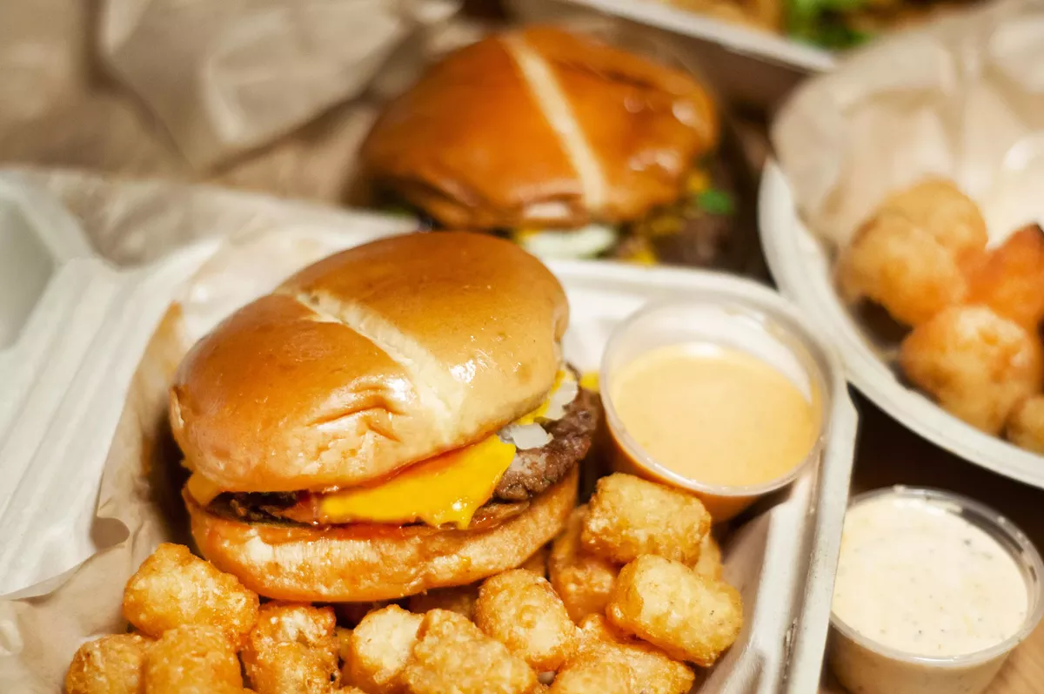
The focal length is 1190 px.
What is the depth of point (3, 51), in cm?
53.1
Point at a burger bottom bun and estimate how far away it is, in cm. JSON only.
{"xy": [376, 551], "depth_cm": 28.5}
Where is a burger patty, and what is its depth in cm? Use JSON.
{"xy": [508, 485], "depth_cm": 29.1}
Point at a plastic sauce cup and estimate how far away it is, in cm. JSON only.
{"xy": [727, 333], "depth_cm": 34.8}
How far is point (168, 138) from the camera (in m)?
0.520
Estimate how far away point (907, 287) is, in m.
0.367
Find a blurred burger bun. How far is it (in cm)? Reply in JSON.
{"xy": [541, 134], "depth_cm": 43.9}
